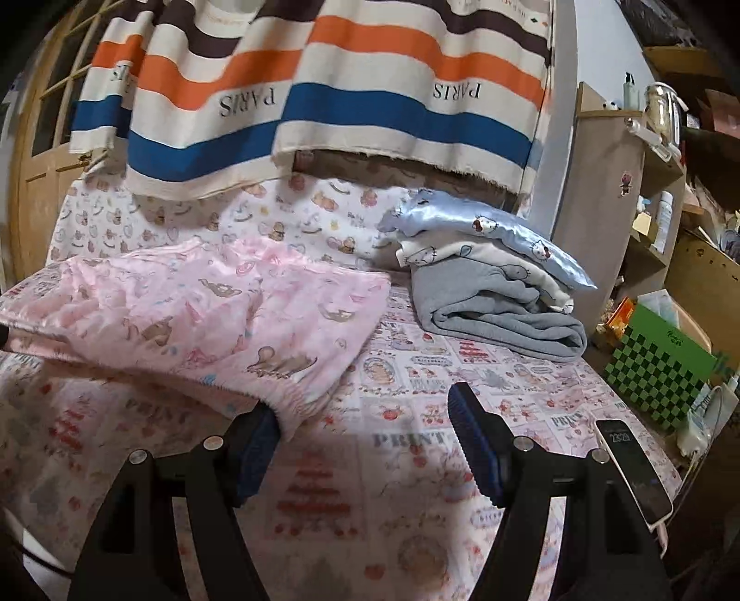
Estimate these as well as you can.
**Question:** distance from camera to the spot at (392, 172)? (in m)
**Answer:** 0.563 meters

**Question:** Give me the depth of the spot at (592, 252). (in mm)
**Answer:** 422 millimeters

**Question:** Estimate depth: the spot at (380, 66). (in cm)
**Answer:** 32.1 centimeters

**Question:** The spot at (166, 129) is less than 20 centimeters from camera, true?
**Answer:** nope

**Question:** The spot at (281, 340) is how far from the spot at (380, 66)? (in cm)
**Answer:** 42.7 centimeters

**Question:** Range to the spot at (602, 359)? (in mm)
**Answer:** 381 millimeters

